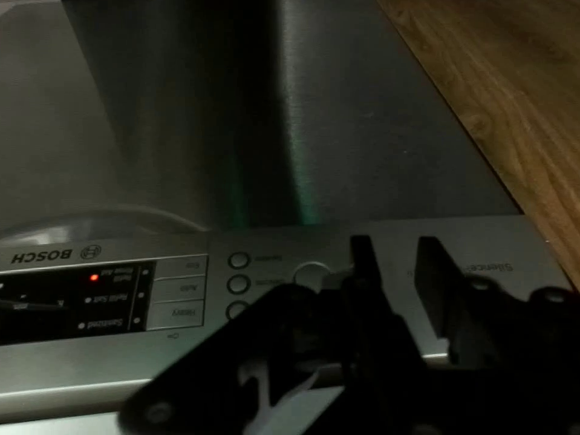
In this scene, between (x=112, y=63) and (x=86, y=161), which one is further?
(x=112, y=63)

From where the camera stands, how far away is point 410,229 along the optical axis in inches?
10.71

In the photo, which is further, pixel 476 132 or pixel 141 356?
pixel 476 132

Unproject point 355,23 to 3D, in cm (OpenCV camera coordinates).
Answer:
(9.2, -27.1, 61.7)

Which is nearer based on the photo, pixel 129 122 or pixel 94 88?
pixel 129 122

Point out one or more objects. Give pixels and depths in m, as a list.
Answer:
- control panel (218, 290): 0.246 m
- large round button (311, 273): 0.251 m

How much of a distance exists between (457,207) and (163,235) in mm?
199

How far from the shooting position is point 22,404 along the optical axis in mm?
218

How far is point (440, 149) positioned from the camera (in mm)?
364

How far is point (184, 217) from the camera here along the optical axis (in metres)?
0.315

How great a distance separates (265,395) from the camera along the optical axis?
4.10 inches

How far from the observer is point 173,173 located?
359 mm

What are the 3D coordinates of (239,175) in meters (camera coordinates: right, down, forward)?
(-0.039, -0.033, 0.351)

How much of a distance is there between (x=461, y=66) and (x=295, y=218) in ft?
1.085

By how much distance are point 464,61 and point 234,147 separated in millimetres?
312

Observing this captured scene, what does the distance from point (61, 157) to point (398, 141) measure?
28.6cm

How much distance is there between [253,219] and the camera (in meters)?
0.310

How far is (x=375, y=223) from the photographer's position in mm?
277
